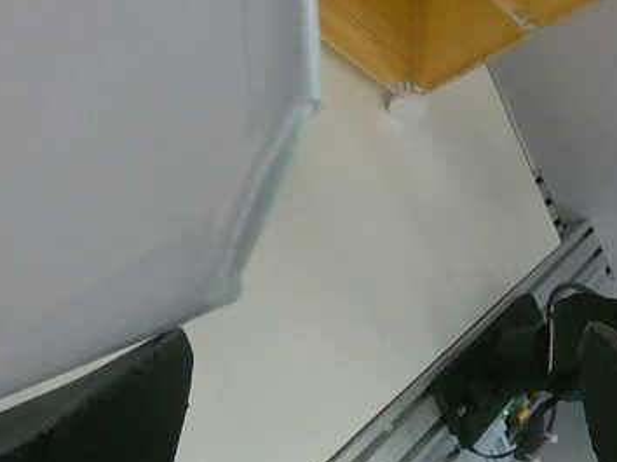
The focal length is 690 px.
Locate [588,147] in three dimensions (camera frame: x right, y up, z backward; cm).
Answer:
(34.9, 10.5, -82.0)

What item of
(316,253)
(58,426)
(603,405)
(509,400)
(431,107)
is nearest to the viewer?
(58,426)

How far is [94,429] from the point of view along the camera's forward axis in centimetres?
10.3

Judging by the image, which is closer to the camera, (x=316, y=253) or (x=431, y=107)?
(x=316, y=253)

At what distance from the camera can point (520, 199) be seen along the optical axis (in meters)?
0.776

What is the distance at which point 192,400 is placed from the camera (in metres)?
0.456

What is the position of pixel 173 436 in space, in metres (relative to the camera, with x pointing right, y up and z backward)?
(-0.026, -0.040, -0.136)

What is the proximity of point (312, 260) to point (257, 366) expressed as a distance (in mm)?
103

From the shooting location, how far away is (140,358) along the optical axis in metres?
0.127

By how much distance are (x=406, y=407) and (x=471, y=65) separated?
11.95 inches

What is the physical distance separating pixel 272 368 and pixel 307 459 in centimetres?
7.2

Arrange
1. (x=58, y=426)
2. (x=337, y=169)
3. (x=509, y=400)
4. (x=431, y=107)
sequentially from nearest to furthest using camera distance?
(x=58, y=426), (x=337, y=169), (x=509, y=400), (x=431, y=107)

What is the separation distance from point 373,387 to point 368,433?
0.122 ft

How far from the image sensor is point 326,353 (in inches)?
21.06

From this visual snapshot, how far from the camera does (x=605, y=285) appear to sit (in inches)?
33.34

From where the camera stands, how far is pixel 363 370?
55.4 cm

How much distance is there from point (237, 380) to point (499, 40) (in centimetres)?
35.1

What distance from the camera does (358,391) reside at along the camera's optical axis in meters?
0.545

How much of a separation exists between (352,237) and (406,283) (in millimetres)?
72

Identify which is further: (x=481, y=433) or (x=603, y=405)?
(x=481, y=433)

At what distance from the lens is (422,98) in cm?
65.0

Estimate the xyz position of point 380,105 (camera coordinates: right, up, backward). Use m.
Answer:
(0.071, 0.120, -0.657)

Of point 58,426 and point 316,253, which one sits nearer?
point 58,426
